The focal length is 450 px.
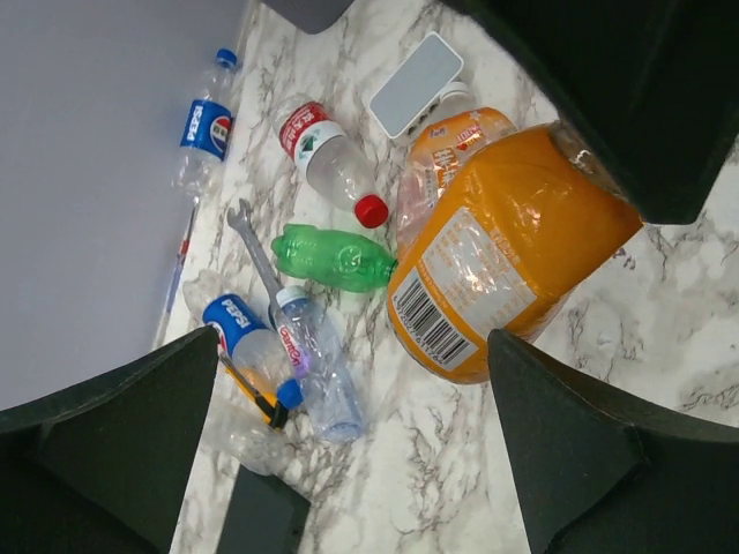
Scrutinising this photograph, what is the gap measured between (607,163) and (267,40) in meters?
0.71

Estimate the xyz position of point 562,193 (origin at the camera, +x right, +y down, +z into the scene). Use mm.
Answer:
(54, -25, 129)

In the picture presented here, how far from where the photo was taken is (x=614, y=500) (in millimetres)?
73

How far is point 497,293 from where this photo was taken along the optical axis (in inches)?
5.61

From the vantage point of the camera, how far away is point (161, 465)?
11.0 cm

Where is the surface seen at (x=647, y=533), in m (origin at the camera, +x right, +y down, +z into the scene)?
(0.042, 0.038, 0.068)

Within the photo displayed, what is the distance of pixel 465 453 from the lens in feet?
1.29

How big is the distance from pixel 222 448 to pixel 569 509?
487 mm

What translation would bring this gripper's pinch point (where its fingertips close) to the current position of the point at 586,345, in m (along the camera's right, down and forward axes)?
(0.172, 0.030, 0.200)

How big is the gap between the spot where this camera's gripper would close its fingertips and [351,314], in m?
0.35

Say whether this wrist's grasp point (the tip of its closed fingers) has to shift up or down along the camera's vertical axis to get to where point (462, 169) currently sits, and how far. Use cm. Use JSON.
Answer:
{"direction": "up", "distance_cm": 5.7}

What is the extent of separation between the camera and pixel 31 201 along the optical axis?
0.58 m

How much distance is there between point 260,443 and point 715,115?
1.621 ft

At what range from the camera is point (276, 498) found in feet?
1.58

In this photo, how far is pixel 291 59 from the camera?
2.103 ft

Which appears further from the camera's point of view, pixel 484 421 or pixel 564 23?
pixel 484 421

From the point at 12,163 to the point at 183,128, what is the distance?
0.23 m

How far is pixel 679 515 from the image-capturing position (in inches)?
2.38

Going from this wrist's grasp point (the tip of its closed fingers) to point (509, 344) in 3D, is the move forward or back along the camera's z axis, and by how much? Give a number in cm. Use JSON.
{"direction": "back", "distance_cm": 2.0}

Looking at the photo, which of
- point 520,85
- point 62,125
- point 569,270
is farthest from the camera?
point 62,125

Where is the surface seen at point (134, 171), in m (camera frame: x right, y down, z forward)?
(-0.356, -0.166, 0.670)

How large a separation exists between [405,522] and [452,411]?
11.3 centimetres

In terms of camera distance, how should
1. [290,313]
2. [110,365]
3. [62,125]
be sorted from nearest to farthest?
[290,313] < [62,125] < [110,365]

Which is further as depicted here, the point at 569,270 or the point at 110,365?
the point at 110,365

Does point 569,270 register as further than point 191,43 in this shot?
No

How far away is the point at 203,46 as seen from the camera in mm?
703

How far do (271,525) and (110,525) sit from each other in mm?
447
